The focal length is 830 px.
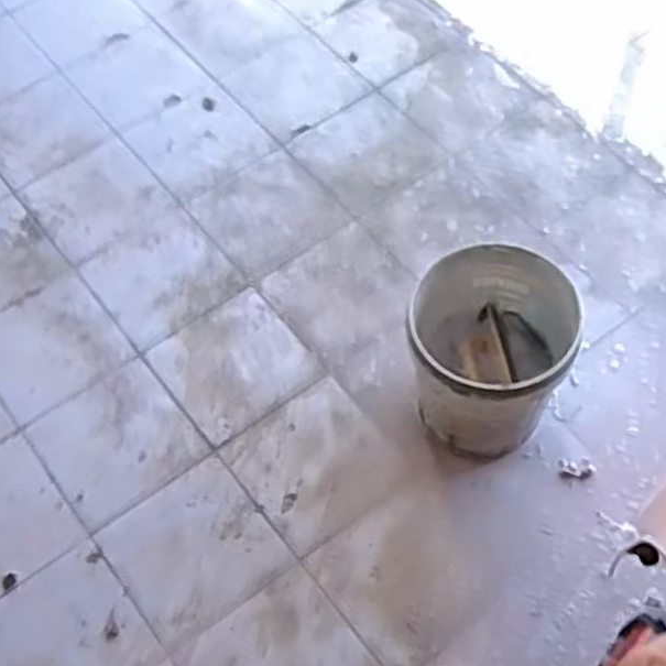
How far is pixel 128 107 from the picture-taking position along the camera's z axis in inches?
87.30

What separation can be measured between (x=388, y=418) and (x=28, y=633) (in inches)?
31.91

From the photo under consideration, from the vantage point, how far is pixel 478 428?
1530mm

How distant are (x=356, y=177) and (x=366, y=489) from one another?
804 mm

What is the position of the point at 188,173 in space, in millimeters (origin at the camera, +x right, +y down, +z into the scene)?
(-350, -375, 2098)

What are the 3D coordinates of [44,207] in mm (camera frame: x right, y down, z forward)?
(-683, -287, 2038)

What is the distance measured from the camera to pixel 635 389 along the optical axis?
5.664ft

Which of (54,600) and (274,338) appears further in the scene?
(274,338)

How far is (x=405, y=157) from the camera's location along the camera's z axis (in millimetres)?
2083

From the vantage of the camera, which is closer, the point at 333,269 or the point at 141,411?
the point at 141,411

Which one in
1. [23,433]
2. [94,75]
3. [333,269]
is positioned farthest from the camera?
[94,75]

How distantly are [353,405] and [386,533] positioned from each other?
28.7cm

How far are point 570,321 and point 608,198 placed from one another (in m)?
0.635

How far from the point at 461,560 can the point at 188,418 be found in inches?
24.87

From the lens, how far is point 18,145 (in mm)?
2194

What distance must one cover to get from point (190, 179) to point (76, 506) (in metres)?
0.854

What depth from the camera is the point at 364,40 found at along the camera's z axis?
90.56 inches

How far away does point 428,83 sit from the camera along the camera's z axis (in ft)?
7.282

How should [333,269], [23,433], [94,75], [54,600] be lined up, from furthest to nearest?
1. [94,75]
2. [333,269]
3. [23,433]
4. [54,600]

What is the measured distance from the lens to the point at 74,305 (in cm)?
189.9

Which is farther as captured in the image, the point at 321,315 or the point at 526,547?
the point at 321,315

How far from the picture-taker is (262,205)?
2040mm

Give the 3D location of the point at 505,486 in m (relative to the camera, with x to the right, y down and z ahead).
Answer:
(0.342, 0.305, 1.621)
